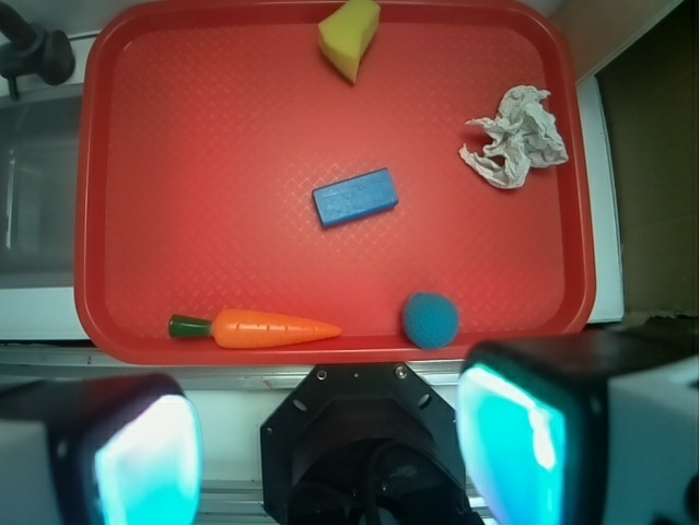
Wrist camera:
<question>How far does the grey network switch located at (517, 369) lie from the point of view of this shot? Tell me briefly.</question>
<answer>There isn't a grey network switch in this view.</answer>
<question>I need the actual distance from the surface at (311, 149) to the surface at (533, 272), not the on-screen one. Tell me briefly.</question>
<answer>Approximately 205 millimeters.</answer>
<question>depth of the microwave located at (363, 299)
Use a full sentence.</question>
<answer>I'd need a view that shows the microwave, and this one doesn't.</answer>
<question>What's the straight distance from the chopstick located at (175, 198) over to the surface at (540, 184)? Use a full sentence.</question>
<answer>I can't answer that: there isn't a chopstick in the photo.</answer>
